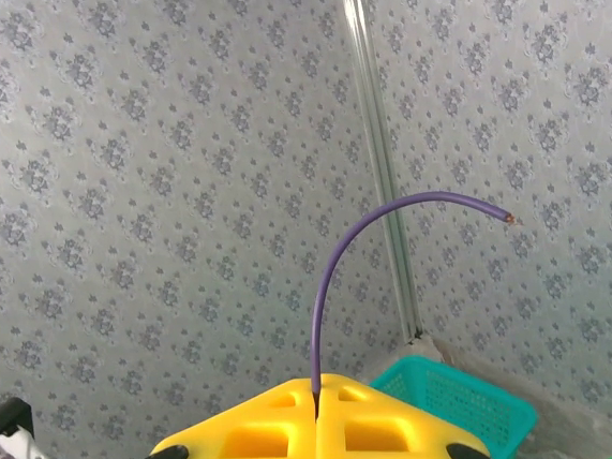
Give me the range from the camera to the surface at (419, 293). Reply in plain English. The depth is 1.034m.
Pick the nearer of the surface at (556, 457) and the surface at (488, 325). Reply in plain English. The surface at (556, 457), I think.
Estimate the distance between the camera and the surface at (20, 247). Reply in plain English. 0.639m, roughly.
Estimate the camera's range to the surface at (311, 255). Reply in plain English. Looks like 0.905m.
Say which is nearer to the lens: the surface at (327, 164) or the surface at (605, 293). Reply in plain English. The surface at (605, 293), by the look of it.
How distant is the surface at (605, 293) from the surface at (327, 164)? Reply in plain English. ~0.544m
